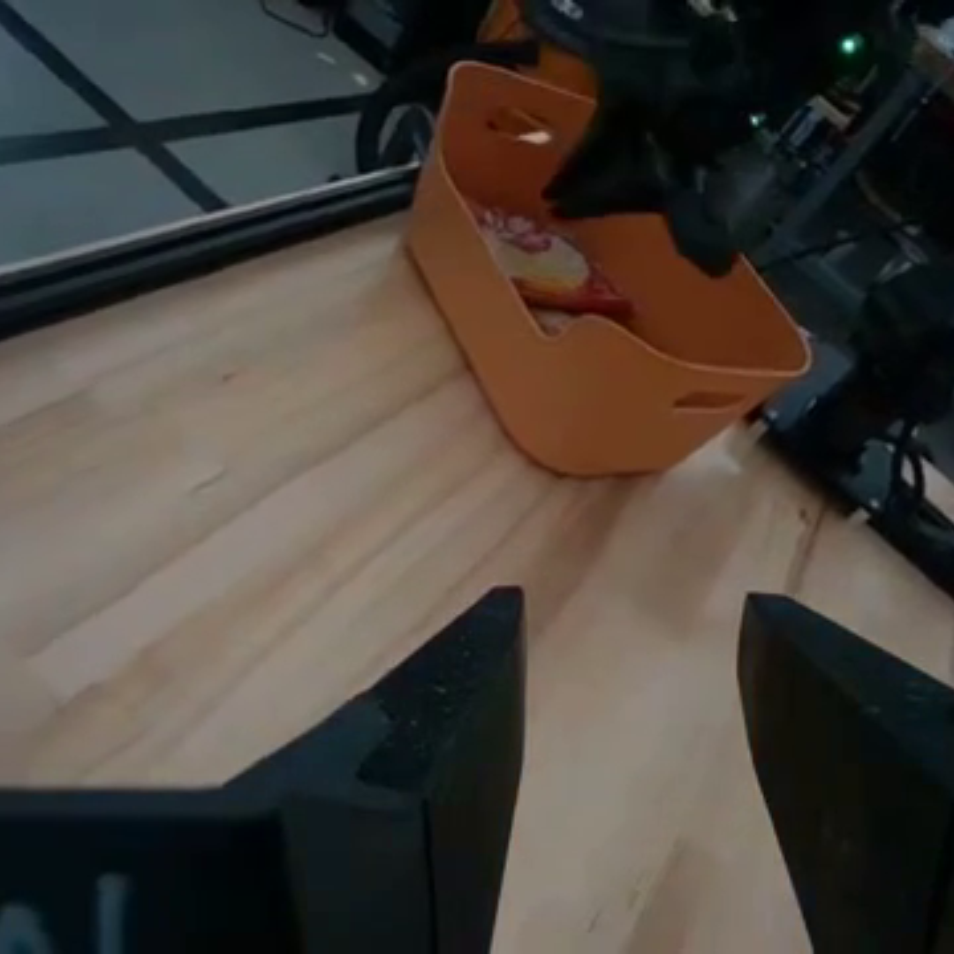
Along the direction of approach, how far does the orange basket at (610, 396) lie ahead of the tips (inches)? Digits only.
14.3
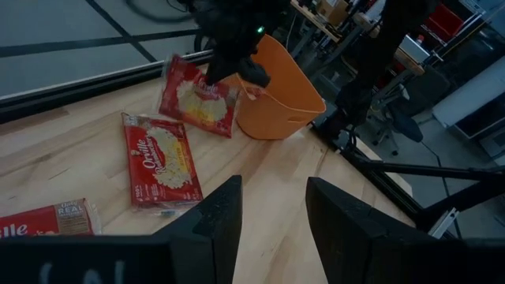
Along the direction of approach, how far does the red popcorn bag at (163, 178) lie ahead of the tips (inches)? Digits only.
8.8
